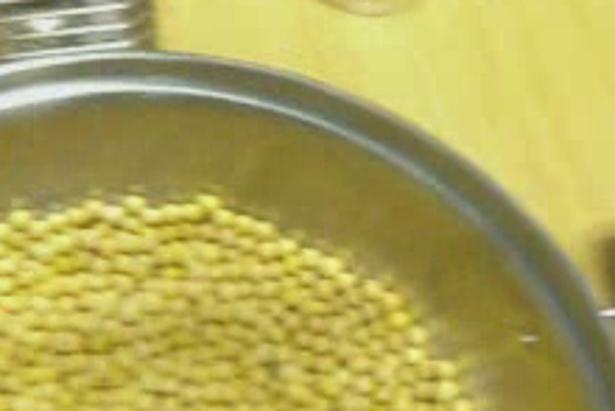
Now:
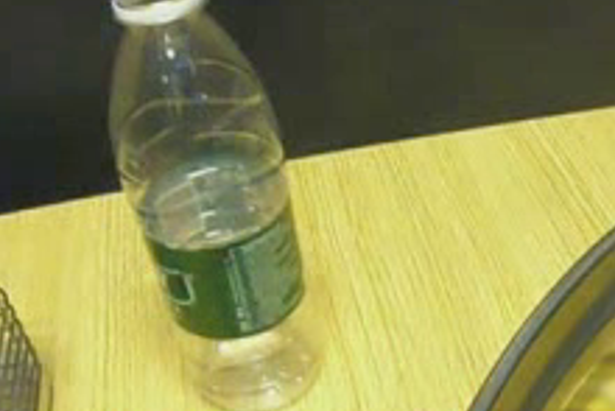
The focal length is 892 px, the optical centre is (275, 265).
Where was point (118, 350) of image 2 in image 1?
out of view
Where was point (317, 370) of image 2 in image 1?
out of view
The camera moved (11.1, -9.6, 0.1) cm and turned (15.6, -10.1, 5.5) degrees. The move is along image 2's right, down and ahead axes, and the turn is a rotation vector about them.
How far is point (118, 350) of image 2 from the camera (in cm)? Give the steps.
Same point in image 1: out of view, so can't triangulate
Depth: about 42.8 cm
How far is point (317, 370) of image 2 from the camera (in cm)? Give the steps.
Same point in image 1: out of view, so can't triangulate
Depth: about 38.8 cm
